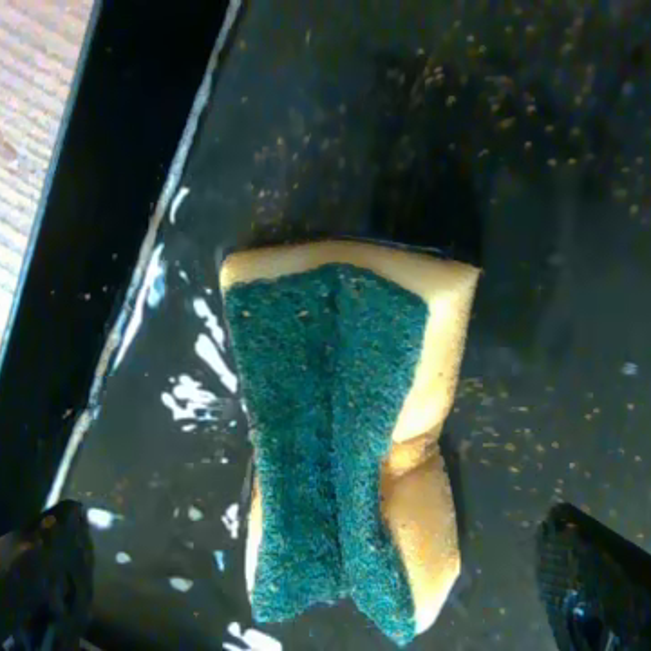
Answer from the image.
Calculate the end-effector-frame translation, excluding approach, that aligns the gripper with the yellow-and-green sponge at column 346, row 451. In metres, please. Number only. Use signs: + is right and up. [+0.007, +0.000]
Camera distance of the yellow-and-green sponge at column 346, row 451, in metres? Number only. 0.114
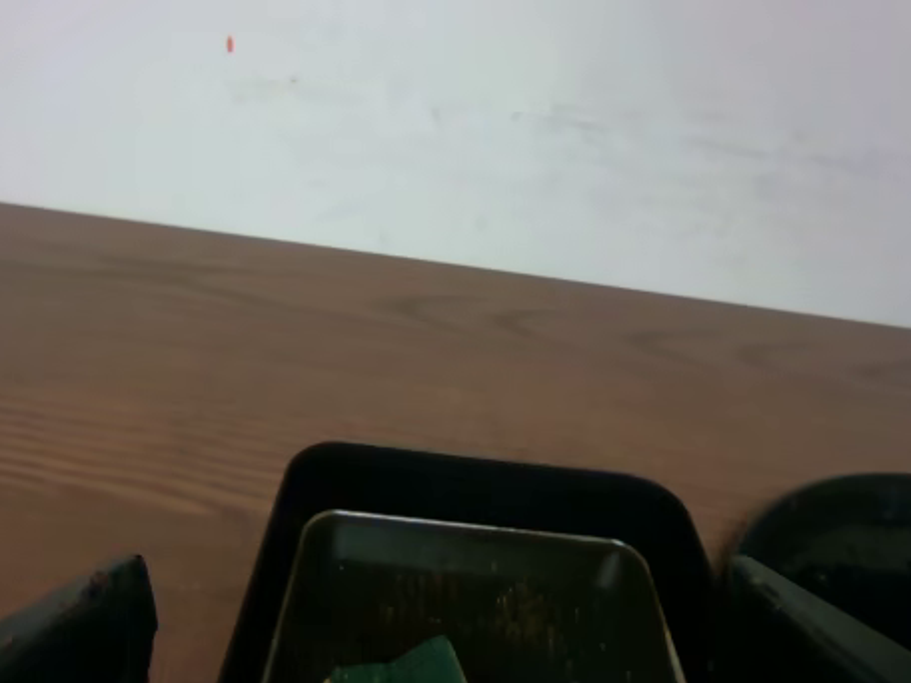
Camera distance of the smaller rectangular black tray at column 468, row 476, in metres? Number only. 0.321
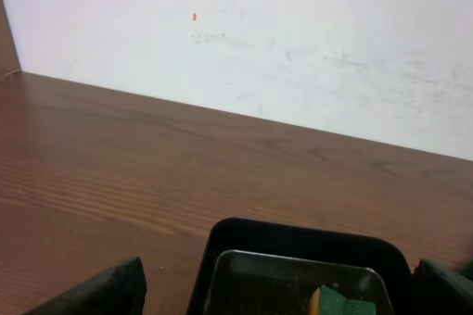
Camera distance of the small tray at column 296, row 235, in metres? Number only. 0.305
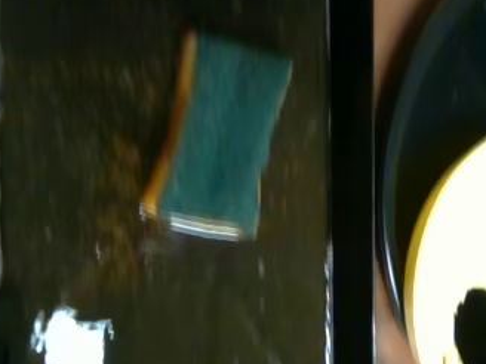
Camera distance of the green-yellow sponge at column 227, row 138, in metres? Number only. 0.229
